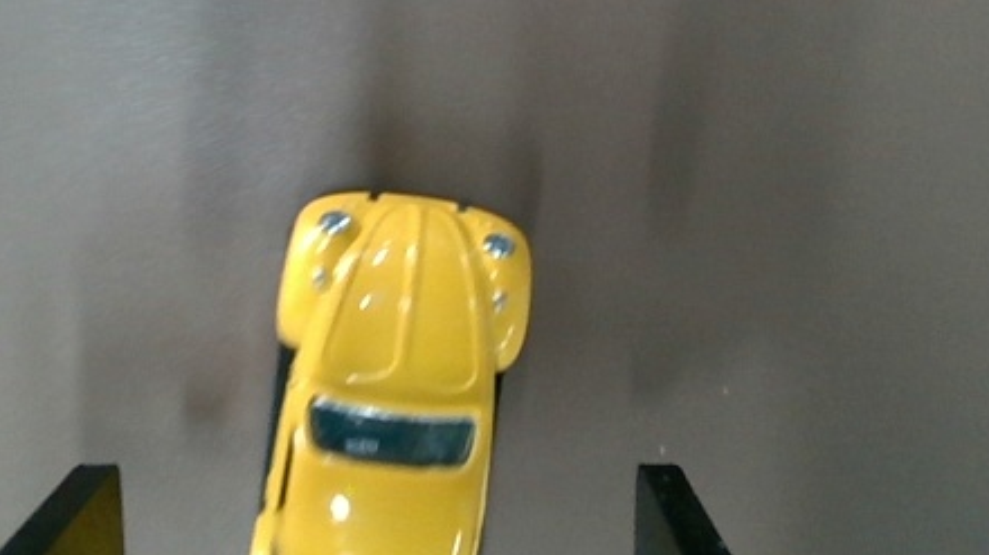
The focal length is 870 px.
wrist-cam vertical offset from the gripper's centerline to the yellow beetle car ... up: 0.032 m
gripper lateral delta to the yellow beetle car ... right: 0.004 m
